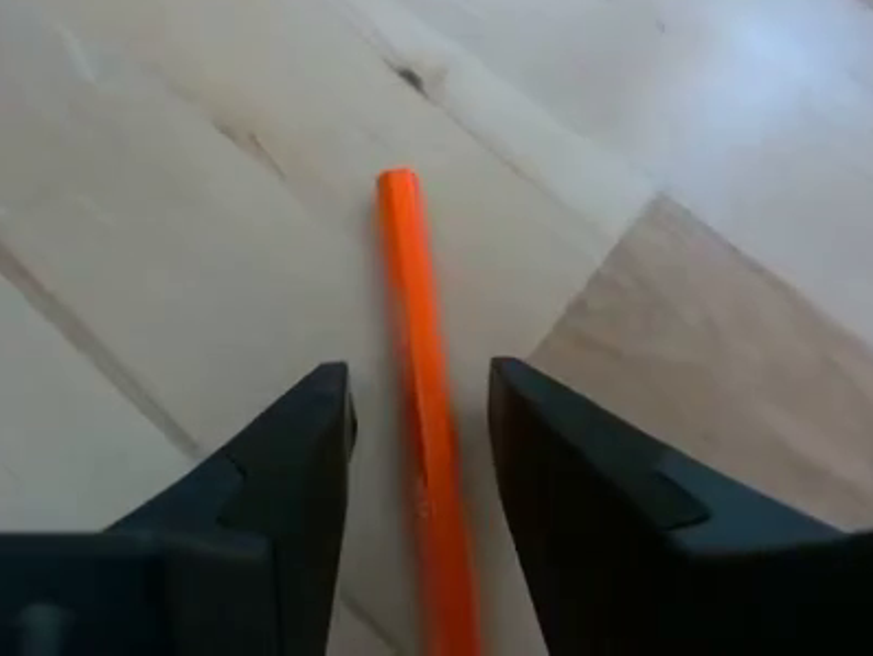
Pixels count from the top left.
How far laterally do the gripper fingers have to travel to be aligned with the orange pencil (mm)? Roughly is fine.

right: 3

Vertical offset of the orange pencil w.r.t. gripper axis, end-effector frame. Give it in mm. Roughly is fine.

down: 15

